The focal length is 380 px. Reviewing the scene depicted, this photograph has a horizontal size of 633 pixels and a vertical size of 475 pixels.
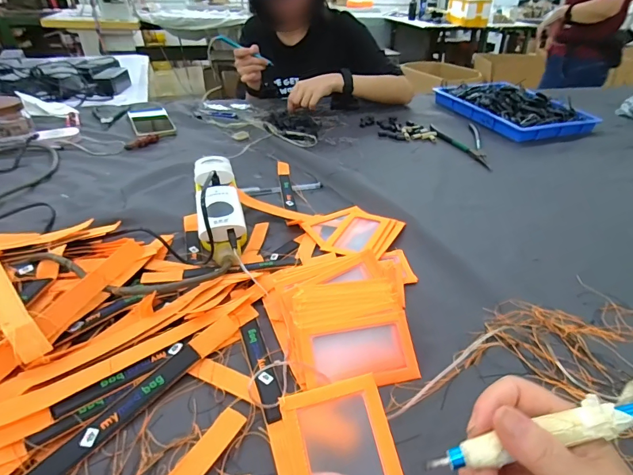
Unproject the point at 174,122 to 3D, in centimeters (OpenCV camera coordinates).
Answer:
(-30.9, -25.4, 87.7)

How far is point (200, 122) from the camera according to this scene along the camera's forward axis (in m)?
0.877

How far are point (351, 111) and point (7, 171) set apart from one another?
27.51 inches

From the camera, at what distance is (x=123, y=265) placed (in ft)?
1.398

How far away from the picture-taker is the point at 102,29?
2.245 meters

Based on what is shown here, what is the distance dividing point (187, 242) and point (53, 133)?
469 mm

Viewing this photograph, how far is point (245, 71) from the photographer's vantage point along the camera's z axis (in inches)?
37.21

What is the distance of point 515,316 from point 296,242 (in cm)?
28.7

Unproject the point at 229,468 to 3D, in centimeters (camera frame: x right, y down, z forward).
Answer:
(-6.3, 17.0, 29.3)

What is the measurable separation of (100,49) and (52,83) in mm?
1606

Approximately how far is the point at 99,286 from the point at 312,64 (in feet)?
2.872

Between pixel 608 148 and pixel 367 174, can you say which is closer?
pixel 367 174

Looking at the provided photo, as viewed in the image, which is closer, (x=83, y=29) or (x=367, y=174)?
(x=367, y=174)

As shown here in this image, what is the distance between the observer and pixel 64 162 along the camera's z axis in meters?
0.727

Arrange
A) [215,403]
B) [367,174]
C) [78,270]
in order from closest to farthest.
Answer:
[215,403] < [78,270] < [367,174]

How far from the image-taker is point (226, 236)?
0.468 metres

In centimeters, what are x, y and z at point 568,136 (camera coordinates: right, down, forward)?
(60.2, -24.0, 85.7)

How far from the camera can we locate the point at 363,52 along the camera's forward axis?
0.999 meters

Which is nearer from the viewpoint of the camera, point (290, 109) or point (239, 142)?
point (239, 142)

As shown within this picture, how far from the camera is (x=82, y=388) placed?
1.088 ft

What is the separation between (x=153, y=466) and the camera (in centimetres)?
29.7

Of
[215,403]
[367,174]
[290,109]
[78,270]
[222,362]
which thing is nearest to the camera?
[215,403]

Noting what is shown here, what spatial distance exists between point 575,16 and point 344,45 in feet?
3.927
